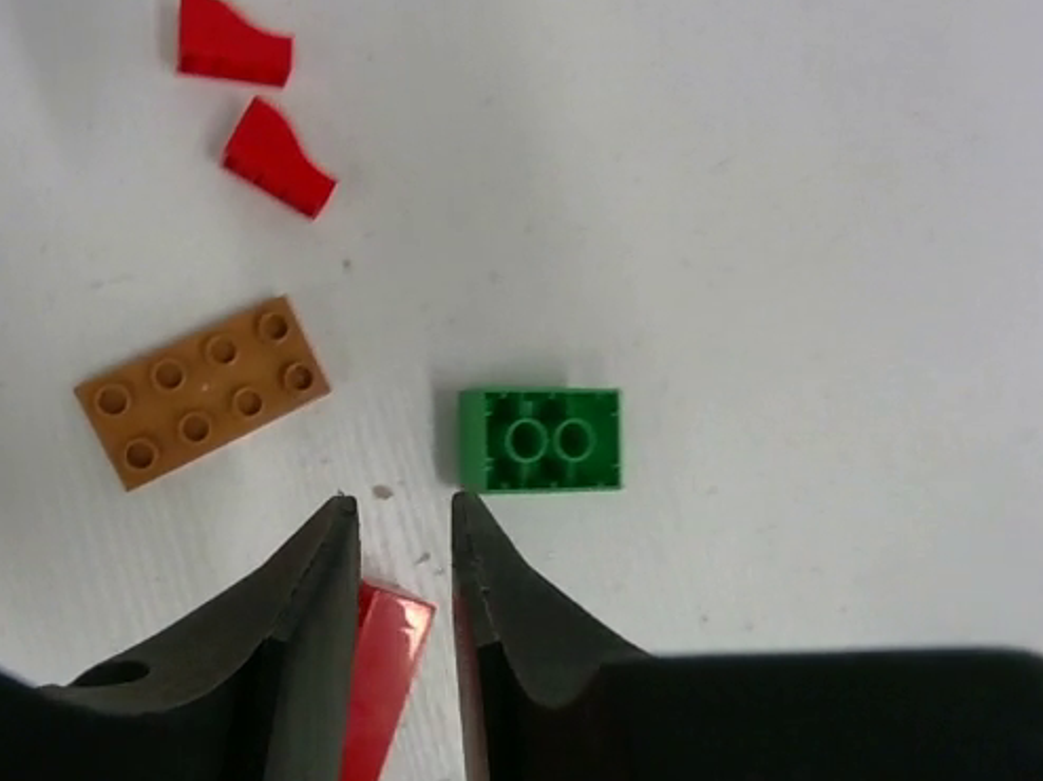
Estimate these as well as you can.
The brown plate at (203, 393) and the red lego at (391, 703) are four inches apart.
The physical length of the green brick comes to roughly two inches.
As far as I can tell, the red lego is nine inches from the camera.
